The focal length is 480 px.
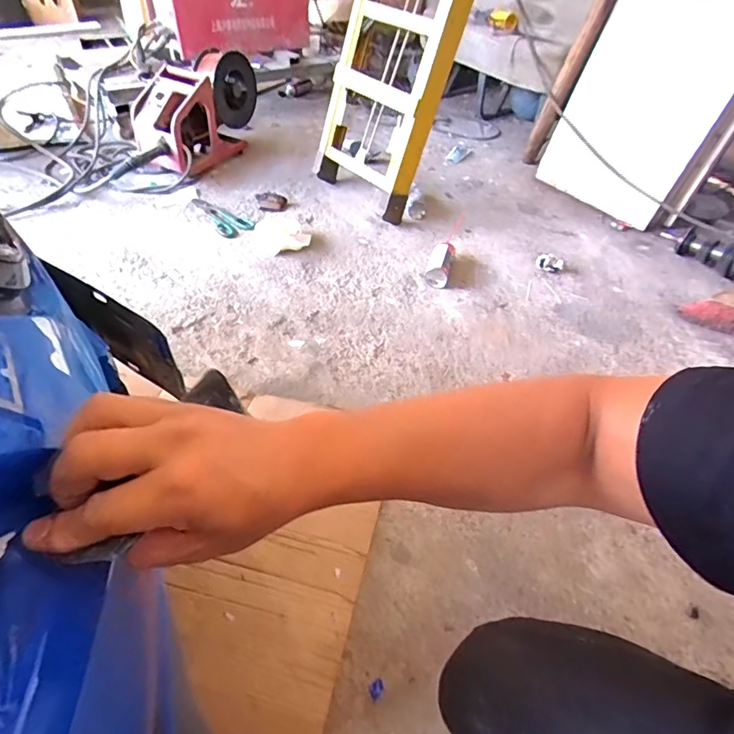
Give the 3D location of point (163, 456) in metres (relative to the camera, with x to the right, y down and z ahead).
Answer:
(-0.094, 0.041, 0.224)

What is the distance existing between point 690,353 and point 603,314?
0.240 metres

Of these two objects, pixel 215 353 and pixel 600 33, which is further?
pixel 600 33

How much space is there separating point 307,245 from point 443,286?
449 millimetres

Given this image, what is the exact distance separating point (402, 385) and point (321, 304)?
36.0cm

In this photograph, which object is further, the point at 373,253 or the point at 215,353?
the point at 373,253

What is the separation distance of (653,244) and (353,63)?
1.189 metres

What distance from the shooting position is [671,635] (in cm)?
76.3

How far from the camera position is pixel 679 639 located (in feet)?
2.493

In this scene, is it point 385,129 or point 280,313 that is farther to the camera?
point 385,129

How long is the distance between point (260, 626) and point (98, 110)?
2.213 meters

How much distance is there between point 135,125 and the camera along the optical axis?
171.1cm

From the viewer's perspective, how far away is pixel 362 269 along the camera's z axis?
4.853 feet

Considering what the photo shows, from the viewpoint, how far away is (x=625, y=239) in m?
1.701

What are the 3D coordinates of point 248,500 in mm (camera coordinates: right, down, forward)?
(-58, 65, 237)

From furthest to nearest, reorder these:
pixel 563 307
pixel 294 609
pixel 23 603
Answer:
pixel 563 307, pixel 294 609, pixel 23 603

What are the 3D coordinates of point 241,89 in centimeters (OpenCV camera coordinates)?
(-50.0, -110.6, 193.1)

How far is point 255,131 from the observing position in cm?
218.1

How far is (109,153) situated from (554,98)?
1818mm

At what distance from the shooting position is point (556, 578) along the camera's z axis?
842 mm

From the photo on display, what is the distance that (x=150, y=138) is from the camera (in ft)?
5.619

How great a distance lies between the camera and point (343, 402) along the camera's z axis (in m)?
1.077

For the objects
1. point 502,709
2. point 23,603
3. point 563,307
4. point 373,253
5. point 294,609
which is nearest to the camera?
point 23,603
